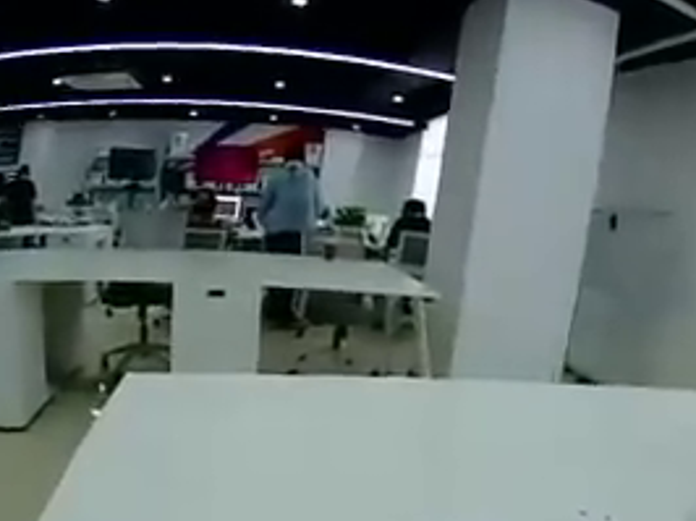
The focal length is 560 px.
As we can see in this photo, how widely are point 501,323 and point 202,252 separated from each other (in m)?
1.778

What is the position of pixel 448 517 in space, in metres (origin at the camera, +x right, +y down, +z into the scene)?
(0.115, 0.303, 0.598)

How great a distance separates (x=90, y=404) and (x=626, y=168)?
11.959 feet

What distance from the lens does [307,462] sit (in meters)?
0.720

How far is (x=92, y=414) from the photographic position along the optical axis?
254.7cm

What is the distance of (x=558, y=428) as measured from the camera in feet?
3.010

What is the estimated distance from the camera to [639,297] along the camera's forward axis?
320.8 centimetres

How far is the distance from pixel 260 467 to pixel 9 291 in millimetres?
2126

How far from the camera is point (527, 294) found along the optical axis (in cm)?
286.0

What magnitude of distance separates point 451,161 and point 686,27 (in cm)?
172.6

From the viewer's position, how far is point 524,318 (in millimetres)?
2883

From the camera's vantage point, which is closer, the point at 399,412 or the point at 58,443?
the point at 399,412

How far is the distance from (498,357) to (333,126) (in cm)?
379.9

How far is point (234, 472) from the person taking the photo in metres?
0.676

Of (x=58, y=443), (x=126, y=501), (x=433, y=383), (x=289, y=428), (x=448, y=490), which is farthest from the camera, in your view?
(x=58, y=443)

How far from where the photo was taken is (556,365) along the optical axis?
295.2 centimetres

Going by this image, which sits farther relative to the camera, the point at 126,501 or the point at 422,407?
the point at 422,407

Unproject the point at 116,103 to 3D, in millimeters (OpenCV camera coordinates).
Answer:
(-2667, -1899, 5804)

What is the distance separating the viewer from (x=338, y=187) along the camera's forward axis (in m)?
5.886

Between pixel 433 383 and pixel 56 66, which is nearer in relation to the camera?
pixel 433 383

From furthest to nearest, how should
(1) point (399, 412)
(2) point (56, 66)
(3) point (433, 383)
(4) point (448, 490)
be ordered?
(2) point (56, 66), (3) point (433, 383), (1) point (399, 412), (4) point (448, 490)

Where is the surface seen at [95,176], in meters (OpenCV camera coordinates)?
(-2.800, -1.050, 5.672)

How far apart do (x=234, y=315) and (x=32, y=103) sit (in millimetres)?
5121
